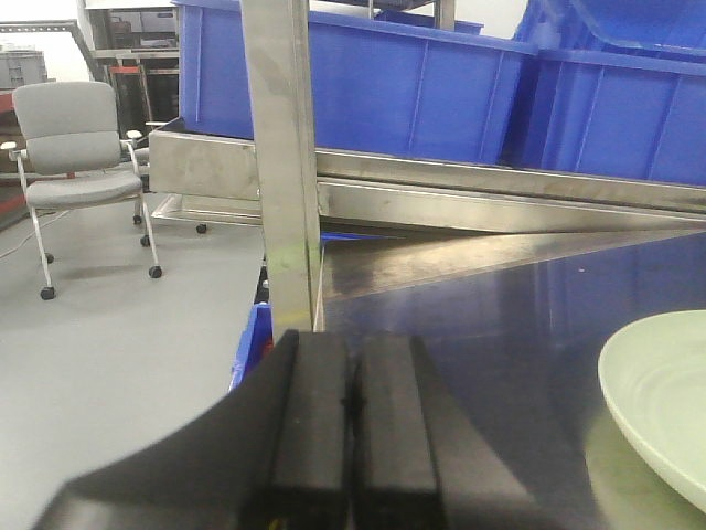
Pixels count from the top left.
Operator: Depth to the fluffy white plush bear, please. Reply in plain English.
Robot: I don't see a fluffy white plush bear.
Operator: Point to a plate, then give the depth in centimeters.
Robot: (662, 410), 32.4 centimeters
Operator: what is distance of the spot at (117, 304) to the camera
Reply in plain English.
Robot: Along the camera's viewing axis, the spot at (117, 304) is 244.7 centimeters out.
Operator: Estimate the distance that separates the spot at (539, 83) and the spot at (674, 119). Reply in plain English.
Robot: Going straight from the spot at (539, 83) to the spot at (674, 119) covers 16.4 centimeters.
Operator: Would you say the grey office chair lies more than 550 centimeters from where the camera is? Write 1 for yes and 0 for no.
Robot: 0
